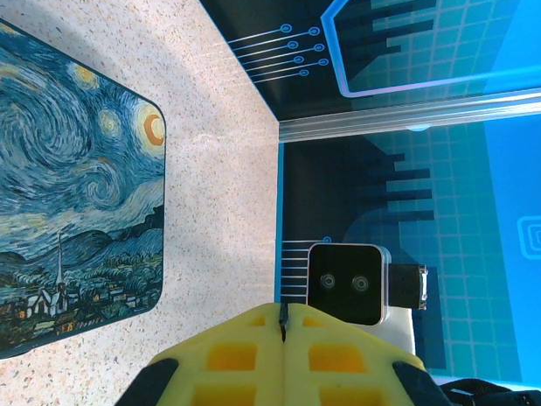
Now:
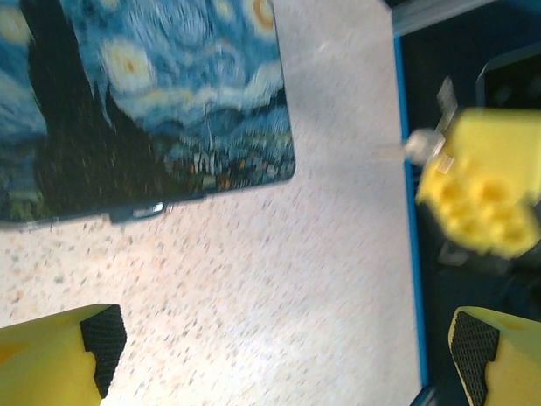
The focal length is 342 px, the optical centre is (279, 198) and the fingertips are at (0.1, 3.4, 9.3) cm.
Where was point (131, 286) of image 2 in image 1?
out of view
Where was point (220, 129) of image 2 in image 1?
[75, 258]
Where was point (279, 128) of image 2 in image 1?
[150, 250]
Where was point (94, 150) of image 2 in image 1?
out of view
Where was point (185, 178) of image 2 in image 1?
[8, 327]
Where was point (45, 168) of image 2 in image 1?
out of view
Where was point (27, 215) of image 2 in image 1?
out of view
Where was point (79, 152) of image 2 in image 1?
out of view
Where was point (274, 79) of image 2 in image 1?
[154, 197]
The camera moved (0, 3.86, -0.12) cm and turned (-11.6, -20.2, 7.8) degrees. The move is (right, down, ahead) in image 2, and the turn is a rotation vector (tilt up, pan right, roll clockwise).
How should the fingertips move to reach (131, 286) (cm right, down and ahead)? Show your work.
Same point in image 1: out of view, so can't triangulate
Estimated depth ~ 21.4 cm
Right of the camera = (x - centre x) * depth / focal length = (131 - 279) * 21.4 / 342 = -9.3 cm
Down from the camera = (y - centre y) * depth / focal length = (286 - 198) * 21.4 / 342 = 5.5 cm
Offset = (right, down, depth) - fingertips = (-9.3, 5.5, 21.4) - (0.1, 3.4, 9.3) = (-9.4, 2.1, 12.1) cm
Between the fingers? no
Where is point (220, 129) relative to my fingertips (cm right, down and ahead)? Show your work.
Same point in image 1: (75, 258)
Lens distortion: small
With the camera's turn undone = (75, 258) rotated by (11.6, 20.2, -7.8) degrees = (221, 200)
Parallax in y = 200 - 129 = 71 px
Pixels from centre = 200 - 198 = 2 px
Depth = (focal length * move down - pixels from centre * move ahead) / parallax = (342 * 3.86 - 2 * (-0.12)) / 71 = (1320.12 - (-0.24)) / 71 = 1320.36 / 71 = 18.6 cm
Right of the camera = (x - centre x) * depth / focal length = (220 - 279) * 18.6 / 342 = -3.2 cm
Down from the camera = (y - centre y) * depth / focal length = (129 - 198) * 18.6 / 342 = -3.8 cm
Offset = (right, down, depth) - fingertips = (-3.2, -3.8, 18.6) - (0.1, 3.4, 9.3) = (-3.3, -7.2, 9.3) cm
Between the fingers? no
